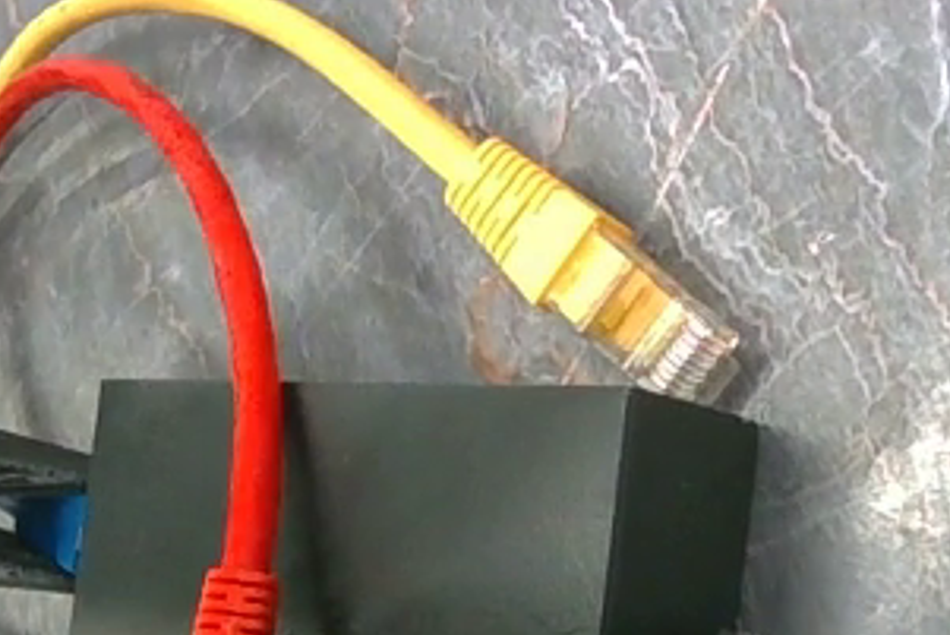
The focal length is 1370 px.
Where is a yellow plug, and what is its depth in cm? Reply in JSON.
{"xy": [563, 247], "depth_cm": 16.0}
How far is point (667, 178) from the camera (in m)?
0.168
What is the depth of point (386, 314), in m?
0.200
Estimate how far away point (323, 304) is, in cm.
21.0
